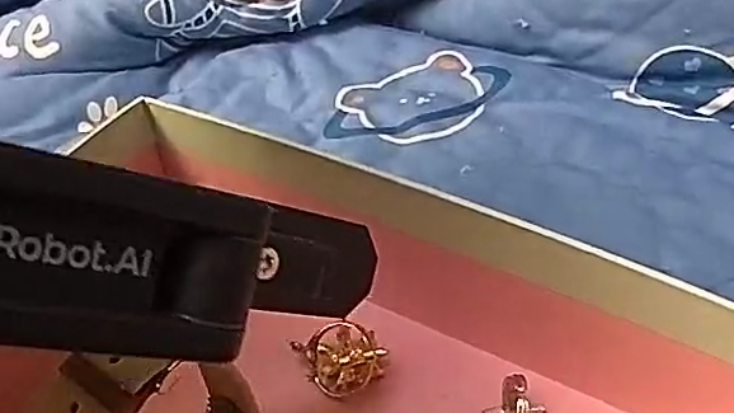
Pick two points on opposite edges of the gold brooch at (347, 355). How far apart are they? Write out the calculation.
True size ~ 2.0 cm
Endpoints: (308, 378), (376, 339)
Apparent size = sqrt((376 - 308)**2 + (378 - 339)**2) = 78 px
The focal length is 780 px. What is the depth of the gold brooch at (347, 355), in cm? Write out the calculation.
Distance from the camera = focal length * true size / apparent size = 780 * 2.0 / 78 = 20.0 cm
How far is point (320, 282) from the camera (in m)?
0.139
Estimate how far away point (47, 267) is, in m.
0.072
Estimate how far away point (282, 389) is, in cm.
20.0
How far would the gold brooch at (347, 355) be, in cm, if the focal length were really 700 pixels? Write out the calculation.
Distance from the camera = focal length * true size / apparent size = 700 * 2.0 / 78 = 17.9 cm
